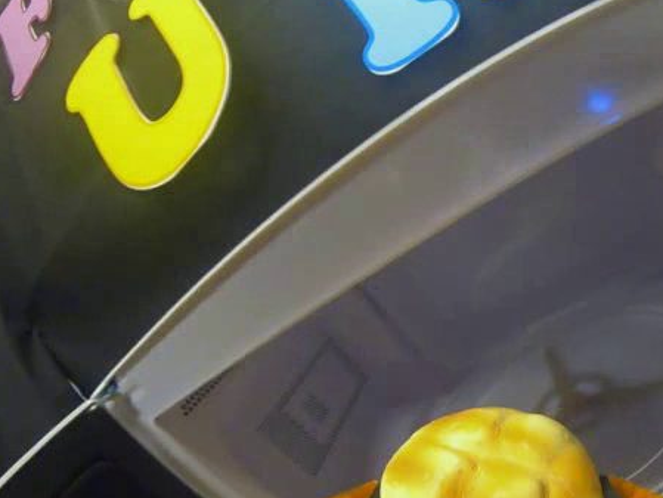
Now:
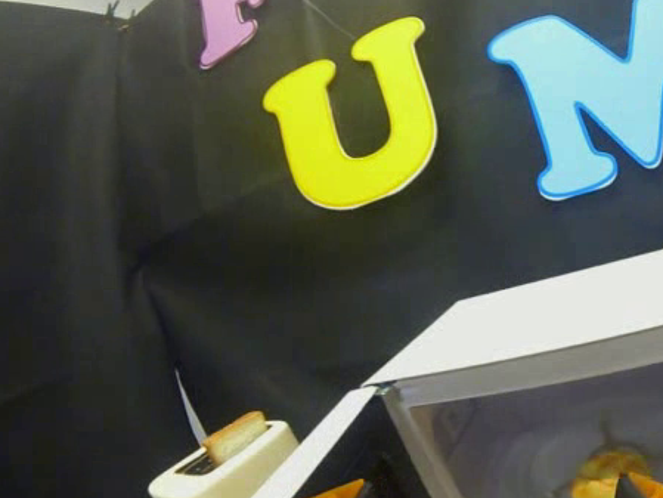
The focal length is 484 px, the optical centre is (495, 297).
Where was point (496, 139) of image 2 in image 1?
[301, 35]
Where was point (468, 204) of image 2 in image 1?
[291, 121]
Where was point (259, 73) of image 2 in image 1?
[58, 79]
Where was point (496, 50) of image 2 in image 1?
out of view
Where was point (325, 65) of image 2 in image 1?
[109, 40]
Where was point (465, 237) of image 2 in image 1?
[302, 162]
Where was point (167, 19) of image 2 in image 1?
out of view
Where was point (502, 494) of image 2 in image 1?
out of view
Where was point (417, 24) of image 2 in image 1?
out of view
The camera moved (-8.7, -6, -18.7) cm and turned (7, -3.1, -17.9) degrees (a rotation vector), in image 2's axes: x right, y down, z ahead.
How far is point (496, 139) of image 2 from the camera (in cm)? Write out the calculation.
Same point in image 1: (301, 35)
Lens distortion: too large to triangulate
Depth by eye ~ 64.8 cm
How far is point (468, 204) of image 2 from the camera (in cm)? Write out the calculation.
Same point in image 1: (291, 121)
Lens distortion: too large to triangulate
Depth by eye ~ 67.6 cm
